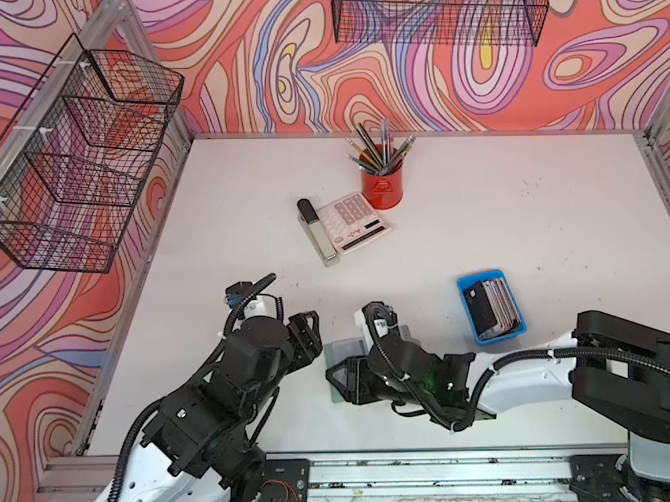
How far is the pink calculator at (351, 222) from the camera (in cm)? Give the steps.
Opposite edges: (327, 235), (375, 210)
True span ≈ 11.7 cm
Span in pixels = sqrt((375 - 327)^2 + (235 - 210)^2) = 54 px
Focal length ≈ 490 px
Depth = focal length * true span / span in pixels = 490 * 11.7 / 54 = 106.2 cm
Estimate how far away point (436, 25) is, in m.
1.072
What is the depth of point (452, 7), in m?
1.043
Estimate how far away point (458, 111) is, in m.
1.240
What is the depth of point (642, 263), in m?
1.007
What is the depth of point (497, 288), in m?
0.926
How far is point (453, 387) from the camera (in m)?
0.646
